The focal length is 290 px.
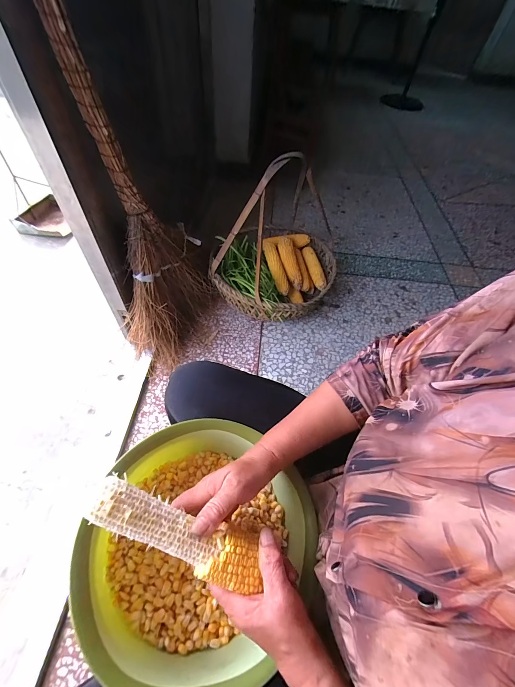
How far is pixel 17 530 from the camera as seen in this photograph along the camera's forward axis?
0.678 metres

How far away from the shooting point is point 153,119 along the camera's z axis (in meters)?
1.412

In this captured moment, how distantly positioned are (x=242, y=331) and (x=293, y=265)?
31.4cm

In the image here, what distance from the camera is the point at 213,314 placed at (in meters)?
1.089

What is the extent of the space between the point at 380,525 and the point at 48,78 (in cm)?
77.4

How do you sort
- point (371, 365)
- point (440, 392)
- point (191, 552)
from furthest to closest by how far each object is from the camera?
1. point (371, 365)
2. point (191, 552)
3. point (440, 392)

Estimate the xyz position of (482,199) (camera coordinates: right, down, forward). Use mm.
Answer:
(1597, -1017, 2054)

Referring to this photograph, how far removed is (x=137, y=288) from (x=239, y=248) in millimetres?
412

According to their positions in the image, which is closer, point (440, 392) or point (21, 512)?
point (440, 392)

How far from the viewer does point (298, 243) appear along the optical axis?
3.850ft

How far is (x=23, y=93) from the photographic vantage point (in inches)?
17.84

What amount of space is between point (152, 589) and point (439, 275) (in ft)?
5.191

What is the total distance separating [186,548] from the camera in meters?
0.277

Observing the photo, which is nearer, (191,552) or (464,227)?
(191,552)

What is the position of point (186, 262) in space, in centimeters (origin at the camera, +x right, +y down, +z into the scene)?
(-23.2, -26.2, 95.1)

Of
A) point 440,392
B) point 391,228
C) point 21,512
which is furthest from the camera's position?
point 391,228

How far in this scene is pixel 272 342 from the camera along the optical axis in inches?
40.98

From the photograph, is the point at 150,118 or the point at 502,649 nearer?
the point at 502,649

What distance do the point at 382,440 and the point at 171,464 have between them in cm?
30.2

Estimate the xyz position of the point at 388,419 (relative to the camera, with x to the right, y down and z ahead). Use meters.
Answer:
(0.127, 0.074, 0.275)

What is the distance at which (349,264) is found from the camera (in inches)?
53.96

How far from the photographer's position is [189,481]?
1.383ft

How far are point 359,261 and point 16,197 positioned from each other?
61.63 inches
